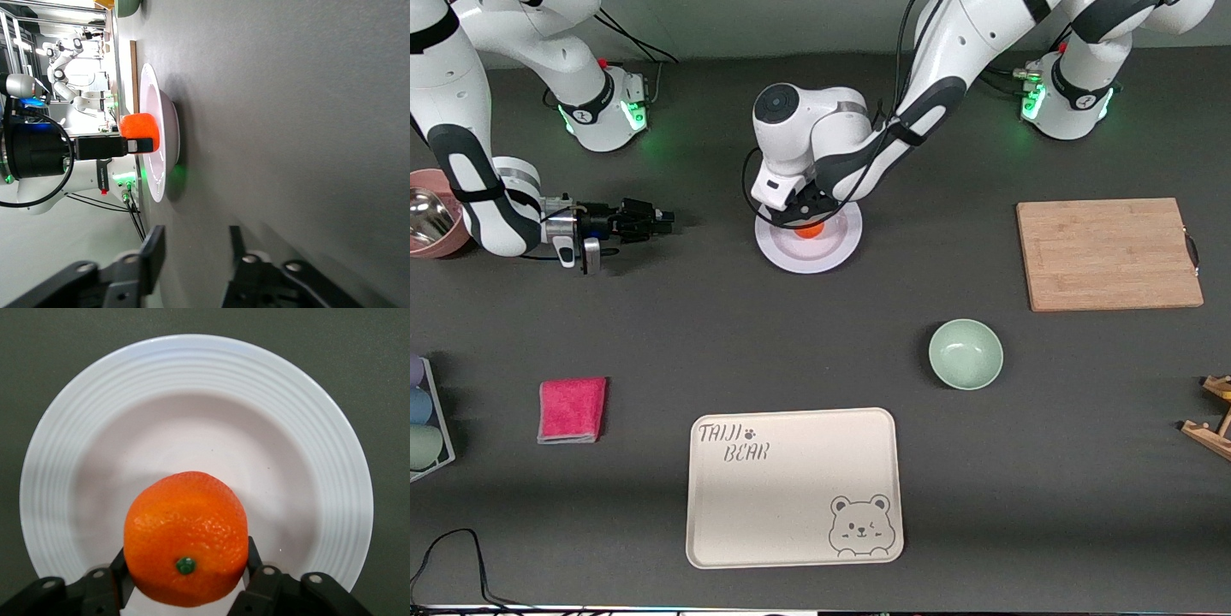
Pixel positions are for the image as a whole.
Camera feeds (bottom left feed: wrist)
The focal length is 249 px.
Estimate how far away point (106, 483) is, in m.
0.17
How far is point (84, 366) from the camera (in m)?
0.18
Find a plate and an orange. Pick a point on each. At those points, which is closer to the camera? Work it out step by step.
Plate: pixel (77, 423), depth ≈ 15.3 cm
Orange: pixel (186, 539), depth ≈ 10.8 cm
Comparison: 10.8 < 15.3
Closer: orange
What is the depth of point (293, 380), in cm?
14.2
